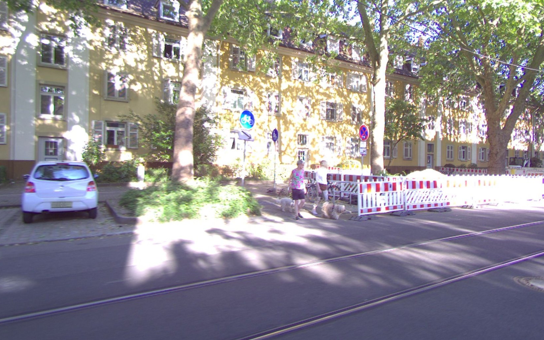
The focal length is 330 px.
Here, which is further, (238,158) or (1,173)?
(238,158)

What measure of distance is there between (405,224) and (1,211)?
10.7 m

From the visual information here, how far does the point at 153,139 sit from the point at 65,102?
5.64 m

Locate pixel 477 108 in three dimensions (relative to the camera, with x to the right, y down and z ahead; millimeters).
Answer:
(26119, -7495, 41795)

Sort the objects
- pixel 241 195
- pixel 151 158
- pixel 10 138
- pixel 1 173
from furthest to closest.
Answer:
pixel 151 158 > pixel 10 138 > pixel 1 173 > pixel 241 195

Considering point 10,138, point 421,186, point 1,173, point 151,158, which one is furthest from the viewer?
point 151,158

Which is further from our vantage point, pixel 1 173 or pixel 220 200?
pixel 1 173

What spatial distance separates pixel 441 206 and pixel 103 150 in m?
18.2

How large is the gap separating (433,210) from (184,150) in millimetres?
8097

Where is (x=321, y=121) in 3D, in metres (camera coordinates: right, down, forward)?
(4.21, -4.00, 28.09)

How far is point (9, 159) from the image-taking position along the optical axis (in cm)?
1709

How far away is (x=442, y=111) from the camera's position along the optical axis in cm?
3781

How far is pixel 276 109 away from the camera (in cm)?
2551

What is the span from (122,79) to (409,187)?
1771 cm

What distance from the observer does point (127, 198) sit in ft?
30.2

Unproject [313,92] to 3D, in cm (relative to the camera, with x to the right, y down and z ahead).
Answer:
(351, -633, 2750)

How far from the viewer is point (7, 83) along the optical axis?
16.9 meters

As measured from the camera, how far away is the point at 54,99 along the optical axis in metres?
21.9

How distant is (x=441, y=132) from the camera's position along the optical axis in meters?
37.8

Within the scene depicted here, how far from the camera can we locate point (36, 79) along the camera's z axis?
17.5 meters

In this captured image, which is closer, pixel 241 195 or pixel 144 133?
pixel 241 195

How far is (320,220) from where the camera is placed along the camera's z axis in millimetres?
8599

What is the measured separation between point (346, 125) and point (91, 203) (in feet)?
81.2
